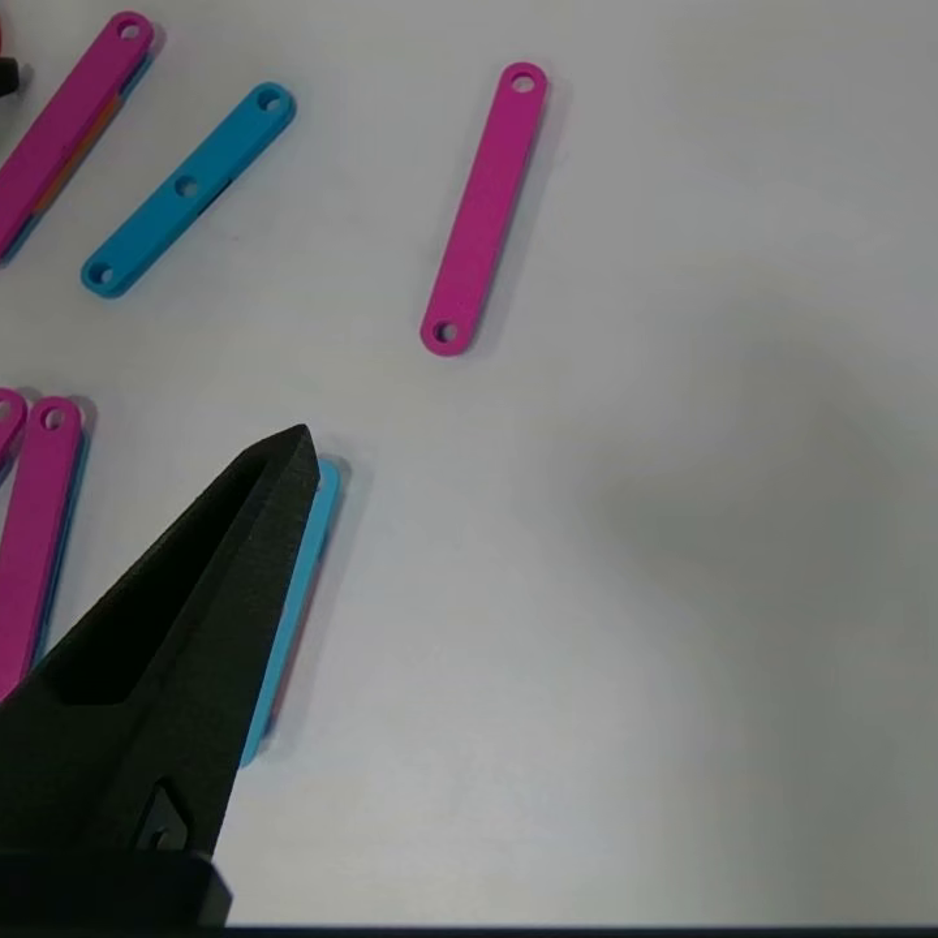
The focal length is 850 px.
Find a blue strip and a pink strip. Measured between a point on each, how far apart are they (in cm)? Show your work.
Blue strip: pixel (262, 115), depth: about 35.6 cm
Pink strip: pixel (523, 89), depth: about 35.7 cm
Offset across the image: about 11.0 cm
Depth offset = 35.7 - 35.6 = 0.1 cm
Straight-line distance = sqrt(offset across the image^2 + depth offset^2) = sqrt(11.0^2 + 0.1^2) = 11.0 cm
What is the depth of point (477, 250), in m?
0.339
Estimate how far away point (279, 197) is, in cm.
36.0
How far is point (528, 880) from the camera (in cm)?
30.6
